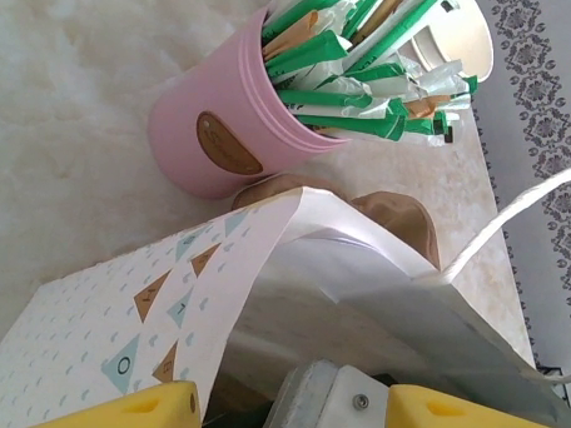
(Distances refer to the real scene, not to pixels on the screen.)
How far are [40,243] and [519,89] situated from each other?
0.728 meters

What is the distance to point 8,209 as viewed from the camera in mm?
328

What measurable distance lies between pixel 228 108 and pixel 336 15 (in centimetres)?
10.7

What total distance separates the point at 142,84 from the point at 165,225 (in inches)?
4.74

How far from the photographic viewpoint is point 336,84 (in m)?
0.261

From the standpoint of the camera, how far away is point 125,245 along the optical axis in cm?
37.4

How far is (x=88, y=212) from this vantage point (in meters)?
0.362

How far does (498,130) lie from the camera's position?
80.6 centimetres

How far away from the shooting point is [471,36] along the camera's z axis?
15.75 inches

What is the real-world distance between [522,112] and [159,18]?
592mm

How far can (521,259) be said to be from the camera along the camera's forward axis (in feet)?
2.607

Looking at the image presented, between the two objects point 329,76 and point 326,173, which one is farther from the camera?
point 326,173

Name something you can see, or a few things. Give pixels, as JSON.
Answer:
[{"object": "bag", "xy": [154, 310]}]

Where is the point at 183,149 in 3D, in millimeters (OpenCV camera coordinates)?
(-77, -48, 372)

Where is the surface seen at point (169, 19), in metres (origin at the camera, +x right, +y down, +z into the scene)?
(-0.104, -0.174, 0.444)

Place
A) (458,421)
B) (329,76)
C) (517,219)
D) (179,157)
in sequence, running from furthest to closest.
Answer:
(517,219)
(179,157)
(329,76)
(458,421)

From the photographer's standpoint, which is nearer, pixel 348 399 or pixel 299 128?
pixel 348 399

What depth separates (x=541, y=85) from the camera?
2.460 feet
